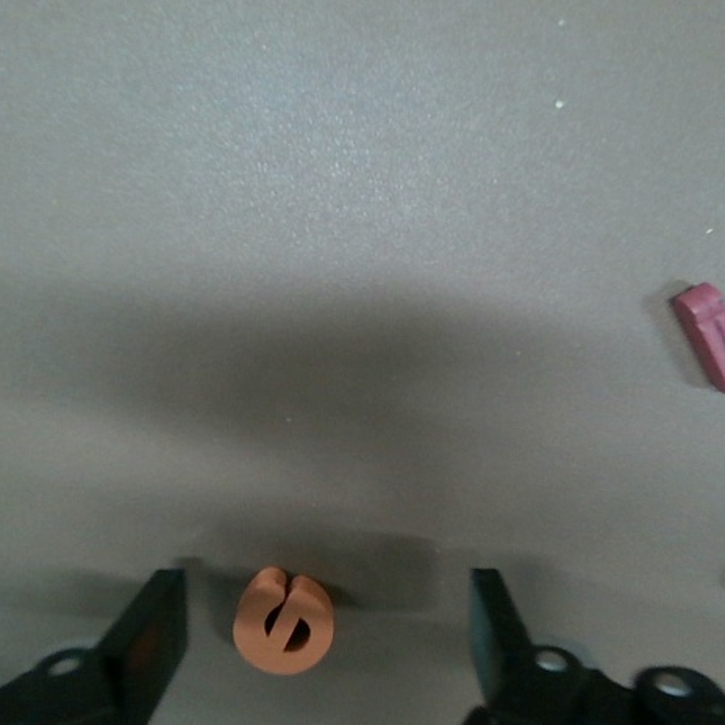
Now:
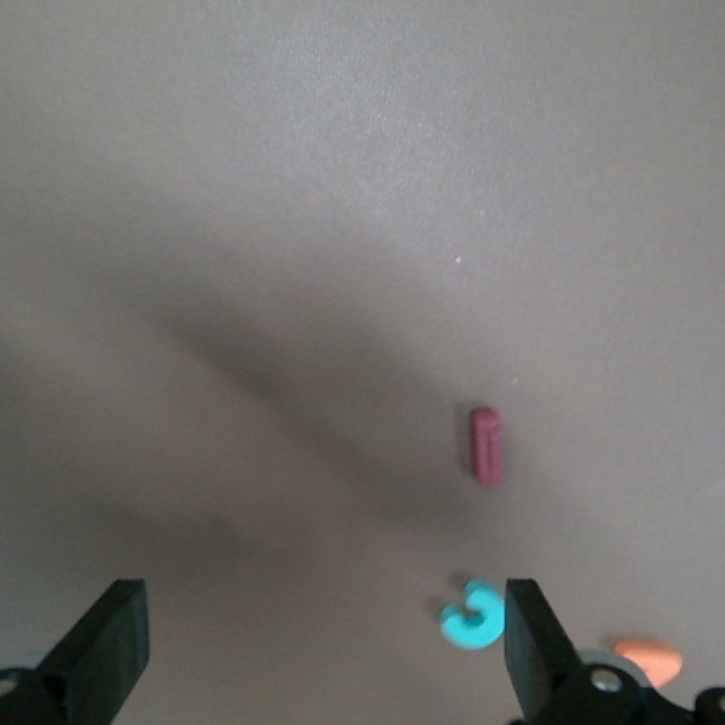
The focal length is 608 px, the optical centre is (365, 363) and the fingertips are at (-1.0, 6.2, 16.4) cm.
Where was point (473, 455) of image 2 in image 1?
[701, 354]
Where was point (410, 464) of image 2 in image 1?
[618, 408]
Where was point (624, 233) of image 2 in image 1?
out of view
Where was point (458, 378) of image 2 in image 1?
[632, 264]
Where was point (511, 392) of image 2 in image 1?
[713, 249]
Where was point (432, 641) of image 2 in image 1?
out of view
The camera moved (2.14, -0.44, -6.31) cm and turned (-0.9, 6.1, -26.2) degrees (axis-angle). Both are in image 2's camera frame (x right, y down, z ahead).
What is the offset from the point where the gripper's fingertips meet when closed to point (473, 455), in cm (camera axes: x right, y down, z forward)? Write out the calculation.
In image 1: (701, 354)
Lens distortion: small
Corrected for the turn = (701, 354) rotated by (0.9, -6.1, 26.2) degrees = (596, 473)
Disparity in x = 596 − 473 = 123 px
Pixels from centre = 596 − 365 = 231 px
Depth = (focal length × move right − pixels from centre × move ahead) / disparity = (608 × 2.14 − 231 × (-6.31)) / 123 = (1301.12 − (-1457.61)) / 123 = 2758.73 / 123 = 22.4 cm
Right of the camera = (x − centre x) × depth / focal length = (473 − 365) × 22.4 / 608 = 4.0 cm
Down from the camera = (y − centre y) × depth / focal length = (455 − 363) × 22.4 / 608 = 3.4 cm
Offset = (right, down, depth) − fingertips = (4.0, 3.4, 22.4) − (-1.0, 6.2, 16.4) = (5.0, -2.8, 6.0) cm
Between the fingers? no
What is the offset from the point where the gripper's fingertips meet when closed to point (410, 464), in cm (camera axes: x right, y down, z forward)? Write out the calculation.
In image 1: (618, 408)
Lens distortion: small
Corrected for the turn = (618, 408) rotated by (0.9, -6.1, 26.2) degrees = (505, 486)
Disparity in x = 505 − 410 = 95 px
Pixels from centre = 505 − 365 = 140 px
Depth = (focal length × move right − pixels from centre × move ahead) / disparity = (608 × 2.14 − 140 × (-6.31)) / 95 = (1301.12 − (-883.4)) / 95 = 2184.52 / 95 = 23.0 cm
Right of the camera = (x − centre x) × depth / focal length = (410 − 365) × 23.0 / 608 = 1.7 cm
Down from the camera = (y − centre y) × depth / focal length = (464 − 363) × 23.0 / 608 = 3.8 cm
Offset = (right, down, depth) − fingertips = (1.7, 3.8, 23.0) − (-1.0, 6.2, 16.4) = (2.7, -2.4, 6.6) cm
Between the fingers? no
